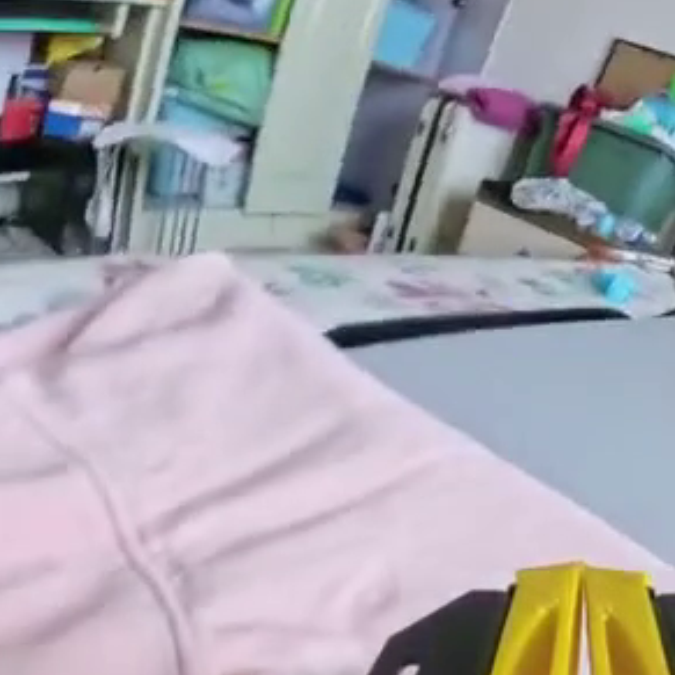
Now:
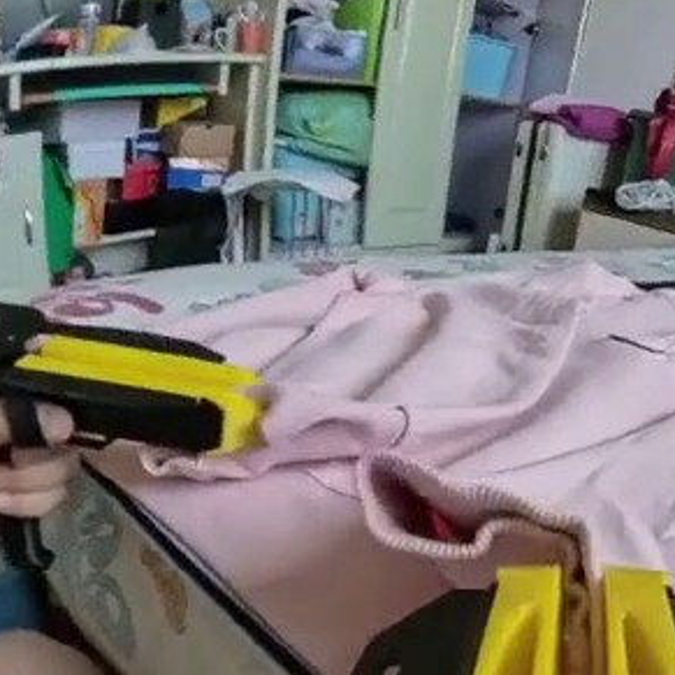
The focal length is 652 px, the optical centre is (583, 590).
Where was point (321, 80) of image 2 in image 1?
[223, 30]
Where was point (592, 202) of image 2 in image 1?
[487, 194]
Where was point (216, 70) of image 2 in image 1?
[114, 10]
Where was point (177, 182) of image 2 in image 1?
[54, 126]
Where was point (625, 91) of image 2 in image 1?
[540, 80]
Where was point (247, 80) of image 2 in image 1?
[144, 23]
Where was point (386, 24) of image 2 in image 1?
out of view
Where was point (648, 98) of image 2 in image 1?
[563, 91]
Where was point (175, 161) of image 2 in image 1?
[56, 103]
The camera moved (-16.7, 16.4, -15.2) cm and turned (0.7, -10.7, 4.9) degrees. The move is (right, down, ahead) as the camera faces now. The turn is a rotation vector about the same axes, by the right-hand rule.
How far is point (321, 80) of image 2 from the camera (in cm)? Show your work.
In image 1: (223, 30)
Lens distortion: too large to triangulate
Estimated depth ≈ 303.9 cm
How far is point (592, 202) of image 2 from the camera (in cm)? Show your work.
In image 1: (487, 194)
Lens distortion: too large to triangulate
Estimated depth ≈ 331.9 cm
